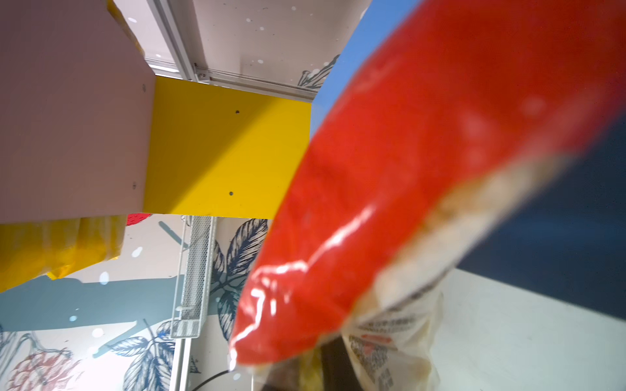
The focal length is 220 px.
I need the depth offset of the spot at column 244, row 65 relative to the spot at column 266, row 165, please. Tell me briefly.

Looks like 17cm.

The spot at column 81, row 336 is how far from the camera? Tell me briefly.

The depth is 46cm.

Can you tell if the spot at column 166, row 93 is more than 60cm away from the camera? (Y/N)

N.

